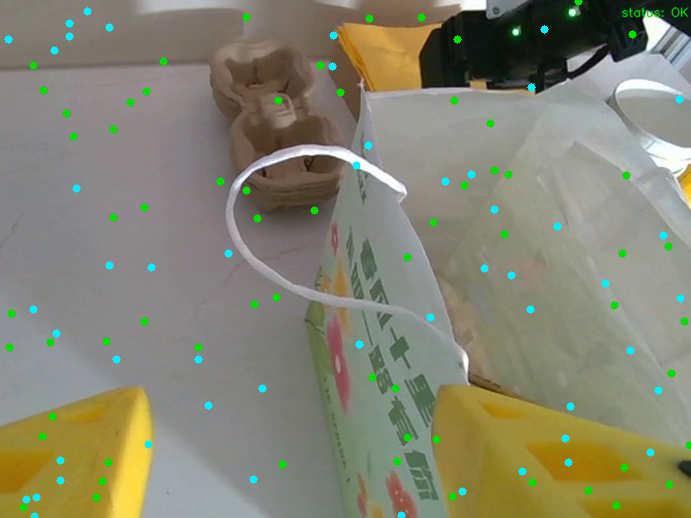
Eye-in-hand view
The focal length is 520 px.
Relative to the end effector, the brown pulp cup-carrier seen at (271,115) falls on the left.
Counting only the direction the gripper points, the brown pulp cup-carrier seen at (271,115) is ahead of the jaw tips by 0.437 meters.
